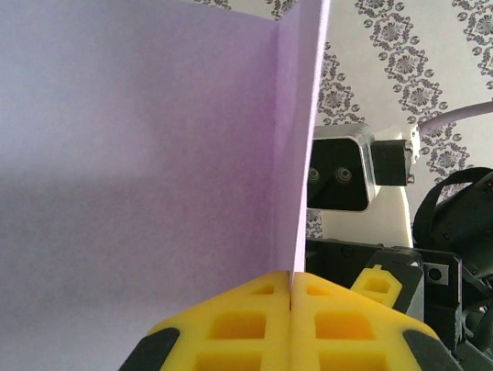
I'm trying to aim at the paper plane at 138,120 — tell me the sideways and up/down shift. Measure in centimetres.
5.0cm left and 3.2cm up
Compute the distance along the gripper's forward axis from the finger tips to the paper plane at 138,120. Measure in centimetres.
4.3cm
